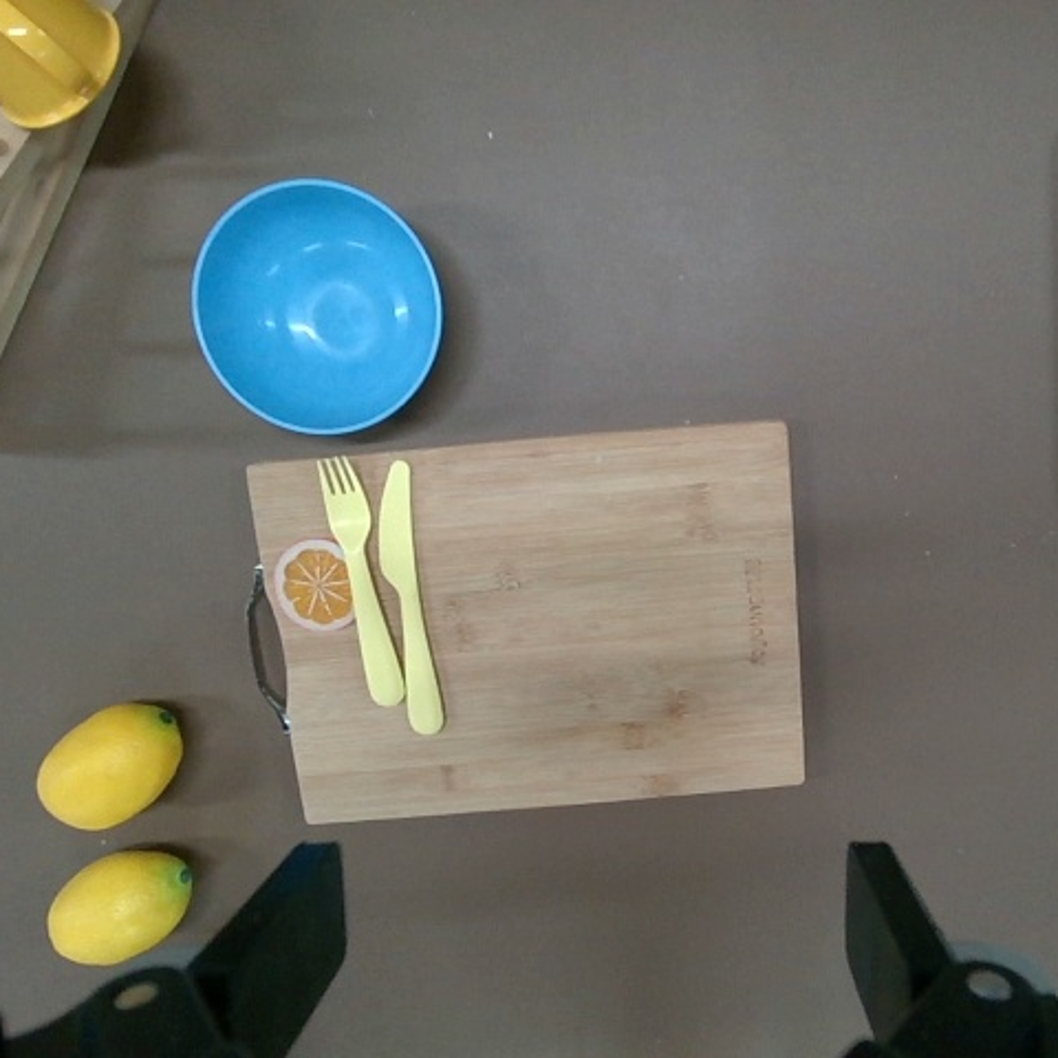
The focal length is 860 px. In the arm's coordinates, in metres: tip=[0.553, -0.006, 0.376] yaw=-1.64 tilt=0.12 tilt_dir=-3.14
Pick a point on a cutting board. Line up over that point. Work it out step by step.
Cutting board: pixel (600, 618)
Going straight down, the gripper lands at: (628, 514)
Offset right in the picture ≈ -0.020 m
Offset up in the picture ≈ -0.066 m
Picture right, in the arm's axes = (cos(yaw), sin(yaw)) = (cos(-1.64), sin(-1.64)) = (-0.069, -0.998)
Picture up, in the arm's axes = (-sin(yaw), cos(yaw)) = (0.998, -0.069)
Move = offset right × picture right + offset up × picture up = -0.020 × (-0.069, -0.998) + (-0.066) × (0.998, -0.069) = (-0.064, 0.025) m
Target = tip + move = (0.553, -0.006) + (-0.064, 0.025) = (0.489, 0.019) m
Distance to move = √((-0.064)² + 0.025²) = 0.069 m
Already lined up (within 0.02 m)? 0.069 ≥ 0.02, so no
